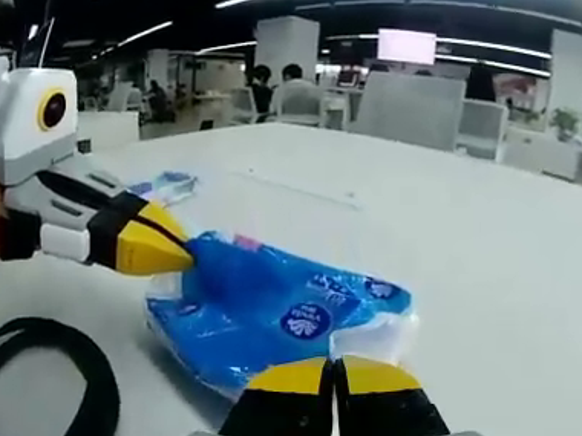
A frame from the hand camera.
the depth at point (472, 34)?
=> About 394 centimeters
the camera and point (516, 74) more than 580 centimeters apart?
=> No
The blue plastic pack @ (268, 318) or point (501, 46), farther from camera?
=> Point (501, 46)
